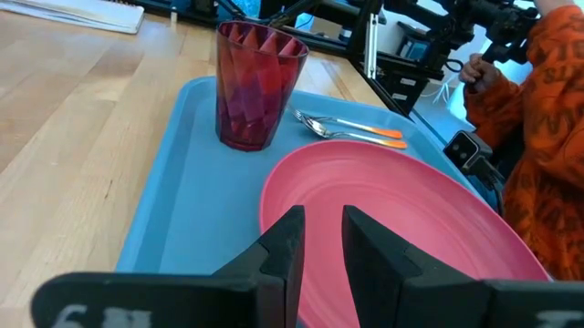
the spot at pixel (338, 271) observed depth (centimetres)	23.8
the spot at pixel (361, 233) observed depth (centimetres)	8.1
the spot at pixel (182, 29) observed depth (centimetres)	59.4
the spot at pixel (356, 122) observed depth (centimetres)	46.9
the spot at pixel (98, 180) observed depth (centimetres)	24.5
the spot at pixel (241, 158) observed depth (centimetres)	32.0
